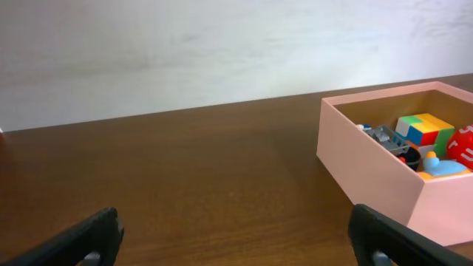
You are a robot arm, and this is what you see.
how far from the duck toy are the gripper tips right now
Roughly is fine. approximately 302 mm
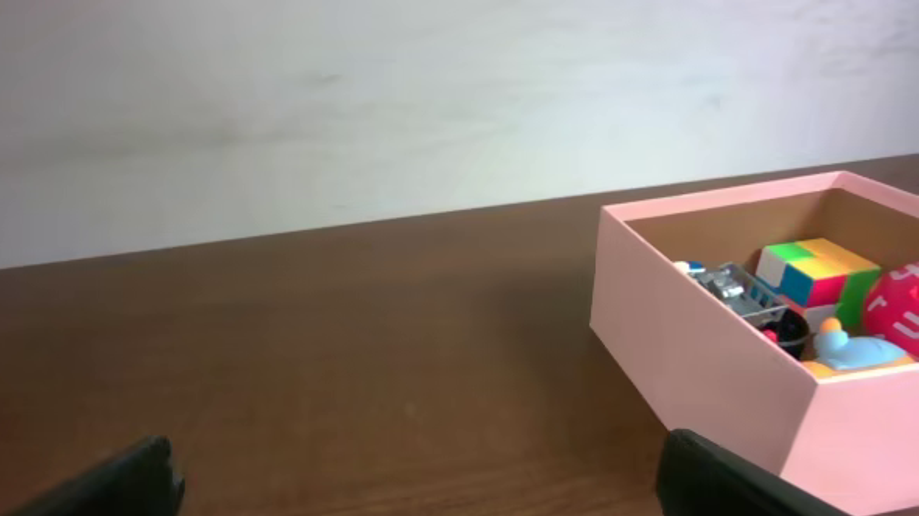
how far from the ball are the gripper tips right now
Roughly is fine. approximately 332 mm
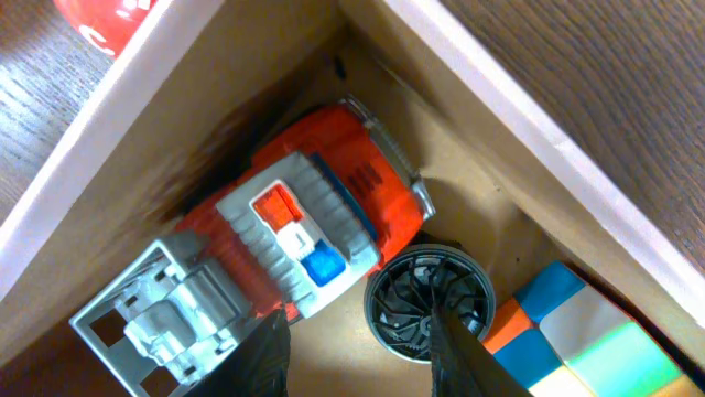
how far from the small black wheel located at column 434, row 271 are the gripper tips right now
Roughly is fine. approximately 55 mm
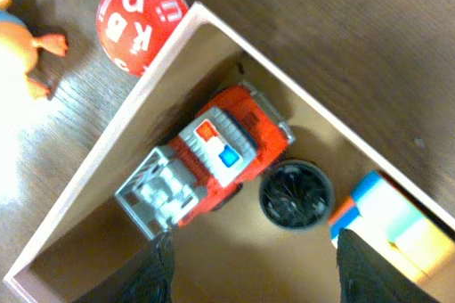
how far from the ball are the gripper tips right now
Roughly is fine. approximately 152 mm
